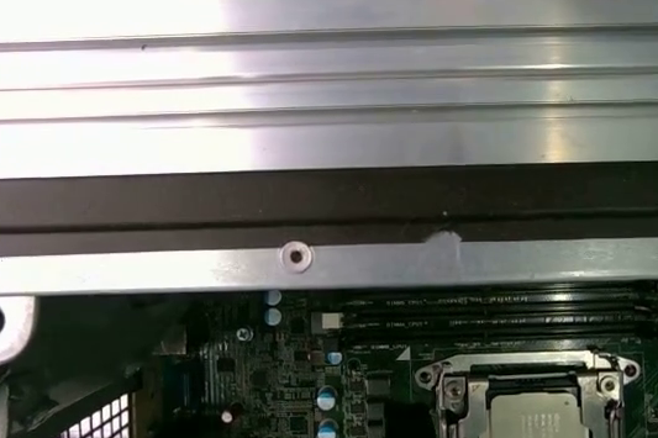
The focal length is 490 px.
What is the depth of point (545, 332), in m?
0.221
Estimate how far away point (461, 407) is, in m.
0.217
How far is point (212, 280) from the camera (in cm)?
7.6
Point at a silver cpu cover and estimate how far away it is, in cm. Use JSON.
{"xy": [525, 367], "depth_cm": 22.0}
